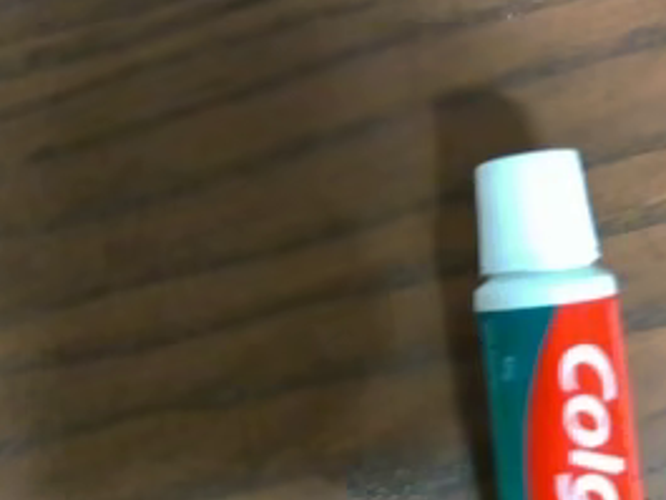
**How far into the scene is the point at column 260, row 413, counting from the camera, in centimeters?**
roughly 13.6 cm

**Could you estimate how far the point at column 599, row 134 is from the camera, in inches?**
roughly 5.5 in

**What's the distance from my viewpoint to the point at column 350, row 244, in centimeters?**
roughly 13.8 cm

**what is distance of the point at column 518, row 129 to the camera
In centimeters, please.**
roughly 14.0 cm

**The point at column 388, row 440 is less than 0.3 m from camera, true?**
yes

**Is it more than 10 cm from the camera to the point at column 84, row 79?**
yes

